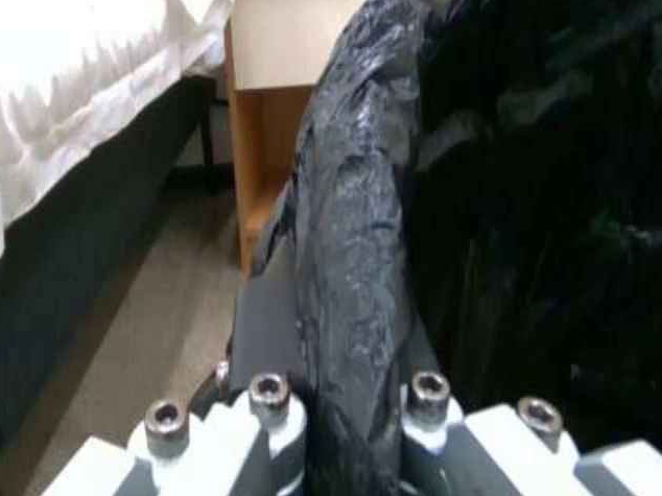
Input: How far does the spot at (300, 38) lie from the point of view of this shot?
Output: approximately 87.2 cm
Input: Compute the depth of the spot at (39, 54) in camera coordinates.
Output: approximately 35.7 cm
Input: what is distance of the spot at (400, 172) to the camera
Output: approximately 11.5 cm
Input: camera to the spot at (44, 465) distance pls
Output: approximately 68.6 cm
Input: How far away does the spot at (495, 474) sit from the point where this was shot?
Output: approximately 7.7 cm
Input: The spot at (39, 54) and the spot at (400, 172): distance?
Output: approximately 34.6 cm
